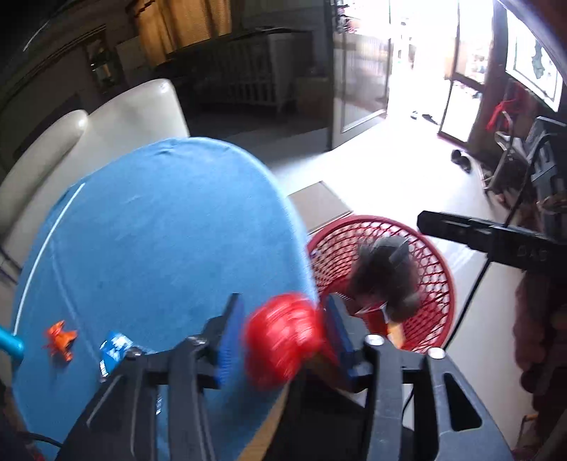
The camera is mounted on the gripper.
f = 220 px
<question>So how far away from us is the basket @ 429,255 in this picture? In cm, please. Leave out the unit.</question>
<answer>29.4</answer>
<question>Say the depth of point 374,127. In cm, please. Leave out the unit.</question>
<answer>161.5</answer>
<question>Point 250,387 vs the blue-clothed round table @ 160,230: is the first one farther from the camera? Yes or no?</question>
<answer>no</answer>
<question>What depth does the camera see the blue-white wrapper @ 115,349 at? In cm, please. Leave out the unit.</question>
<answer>17.2</answer>
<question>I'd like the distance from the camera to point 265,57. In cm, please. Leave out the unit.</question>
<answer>124.5</answer>
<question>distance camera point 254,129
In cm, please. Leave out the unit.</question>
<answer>171.1</answer>
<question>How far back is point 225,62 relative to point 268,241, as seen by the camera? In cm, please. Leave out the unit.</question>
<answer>116.3</answer>
